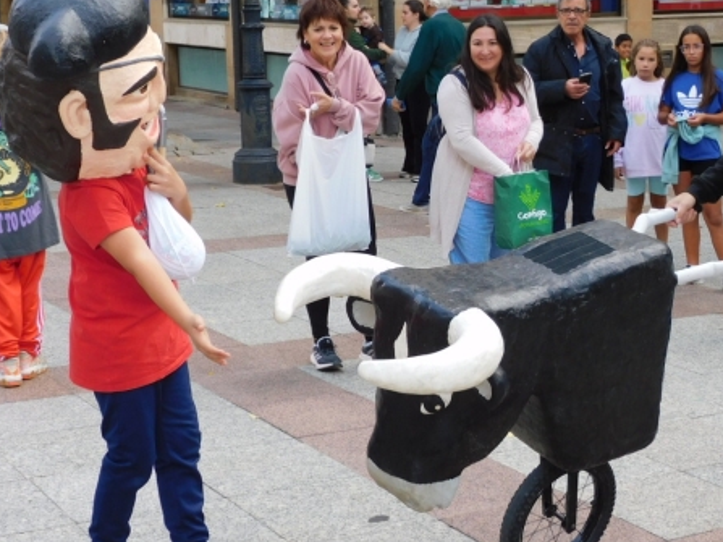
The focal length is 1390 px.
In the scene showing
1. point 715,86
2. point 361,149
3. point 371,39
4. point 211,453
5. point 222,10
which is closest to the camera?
point 211,453

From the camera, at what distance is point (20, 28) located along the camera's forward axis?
4015 millimetres

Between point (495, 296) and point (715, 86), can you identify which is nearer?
point (495, 296)

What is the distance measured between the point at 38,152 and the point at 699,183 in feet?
7.40

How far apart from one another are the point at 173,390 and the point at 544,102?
15.0 ft

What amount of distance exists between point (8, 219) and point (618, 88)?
12.7ft

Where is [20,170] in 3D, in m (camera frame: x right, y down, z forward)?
(-1.74, -0.51, 7.22)

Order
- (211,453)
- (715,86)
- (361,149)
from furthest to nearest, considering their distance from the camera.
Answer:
(715,86)
(361,149)
(211,453)

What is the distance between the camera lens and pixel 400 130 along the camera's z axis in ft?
60.2

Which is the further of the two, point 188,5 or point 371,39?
point 188,5

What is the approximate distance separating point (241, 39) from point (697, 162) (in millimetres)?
6808

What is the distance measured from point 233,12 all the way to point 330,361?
14.8m

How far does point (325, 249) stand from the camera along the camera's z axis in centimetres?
694

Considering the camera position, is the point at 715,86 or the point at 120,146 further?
the point at 715,86

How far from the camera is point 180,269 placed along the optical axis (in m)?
4.27

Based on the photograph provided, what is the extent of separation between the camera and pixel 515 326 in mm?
3816

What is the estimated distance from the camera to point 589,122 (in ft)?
28.3

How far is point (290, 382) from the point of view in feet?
23.0

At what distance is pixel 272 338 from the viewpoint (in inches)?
313

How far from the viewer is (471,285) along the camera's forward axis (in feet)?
12.8

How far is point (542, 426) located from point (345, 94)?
3418 millimetres

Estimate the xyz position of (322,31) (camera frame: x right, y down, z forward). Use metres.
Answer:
(-0.19, -1.20, 7.01)

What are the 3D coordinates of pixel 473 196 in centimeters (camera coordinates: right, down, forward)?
(56, -37, 695)
